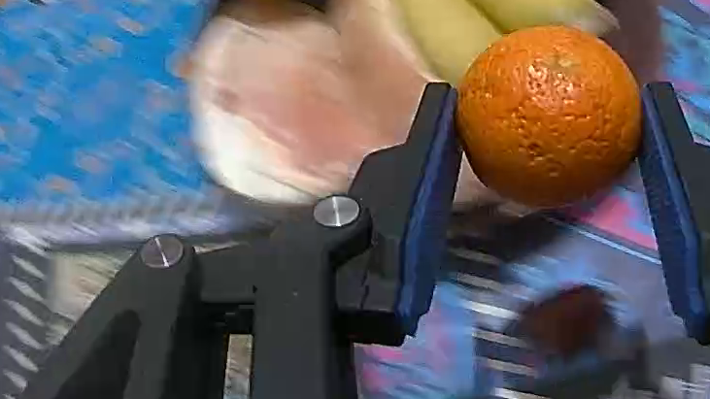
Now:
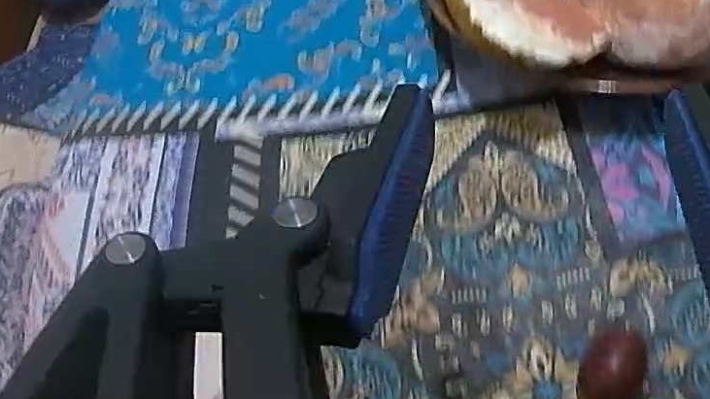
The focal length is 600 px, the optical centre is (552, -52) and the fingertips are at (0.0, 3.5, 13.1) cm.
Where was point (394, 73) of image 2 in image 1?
[169, 180]
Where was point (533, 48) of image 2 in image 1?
[256, 175]
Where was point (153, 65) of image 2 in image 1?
out of view
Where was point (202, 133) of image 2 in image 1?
out of view
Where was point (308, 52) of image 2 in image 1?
[95, 150]
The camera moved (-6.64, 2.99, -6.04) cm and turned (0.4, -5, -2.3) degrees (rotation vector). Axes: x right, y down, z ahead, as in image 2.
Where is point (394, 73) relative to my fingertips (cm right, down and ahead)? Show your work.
In image 1: (169, 180)
Lens distortion: too large to triangulate
Depth ~ 25.4 cm
Right of the camera ~ -6.9 cm
Down from the camera ~ 5.5 cm
Offset = (right, down, depth) - fingertips = (-6.9, 5.5, 25.4) - (0.0, 3.5, 13.1) = (-6.9, 2.0, 12.3) cm
Would the fingertips close on that exact spot? no
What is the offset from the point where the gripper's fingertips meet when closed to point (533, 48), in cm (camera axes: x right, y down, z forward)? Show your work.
In image 1: (256, 175)
Lens distortion: too large to triangulate
Depth ~ 21.5 cm
Right of the camera = (x - centre x) * depth / focal length = (533 - 552) * 21.5 / 600 = -0.7 cm
Down from the camera = (y - centre y) * depth / focal length = (48 - (-52)) * 21.5 / 600 = 3.6 cm
Offset = (right, down, depth) - fingertips = (-0.7, 3.6, 21.5) - (0.0, 3.5, 13.1) = (-0.7, 0.1, 8.4) cm
Would the fingertips close on that exact spot? no
